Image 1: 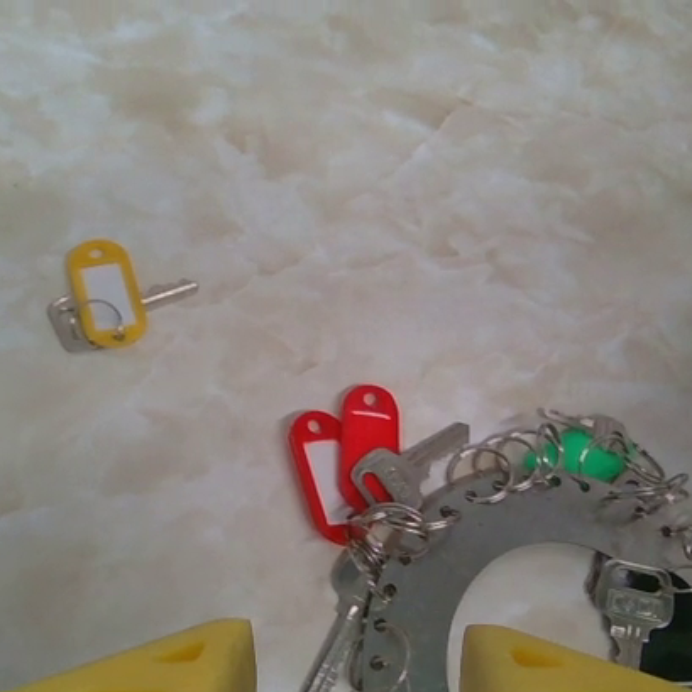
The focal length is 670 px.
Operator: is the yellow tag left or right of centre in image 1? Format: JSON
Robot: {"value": "left"}
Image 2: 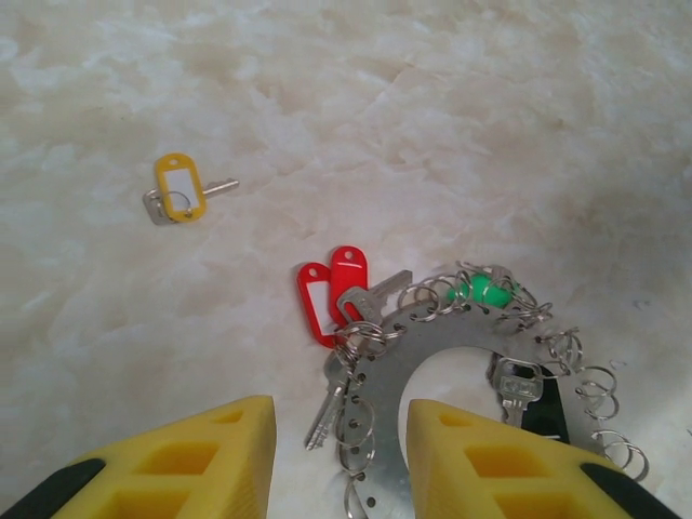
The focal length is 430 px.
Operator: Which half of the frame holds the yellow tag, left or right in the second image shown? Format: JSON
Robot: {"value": "left"}
